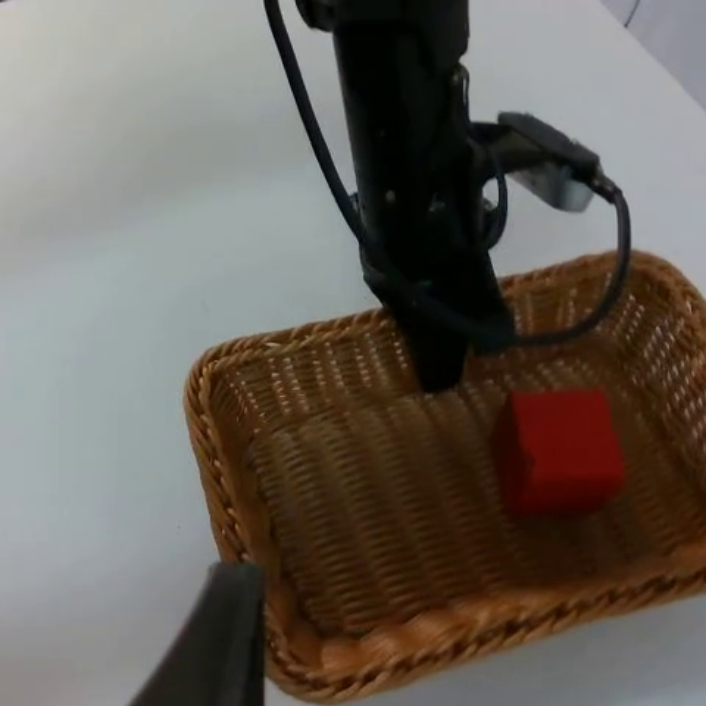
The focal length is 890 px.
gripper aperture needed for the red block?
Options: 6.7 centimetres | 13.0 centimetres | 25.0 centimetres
6.7 centimetres
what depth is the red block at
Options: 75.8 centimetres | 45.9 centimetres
45.9 centimetres
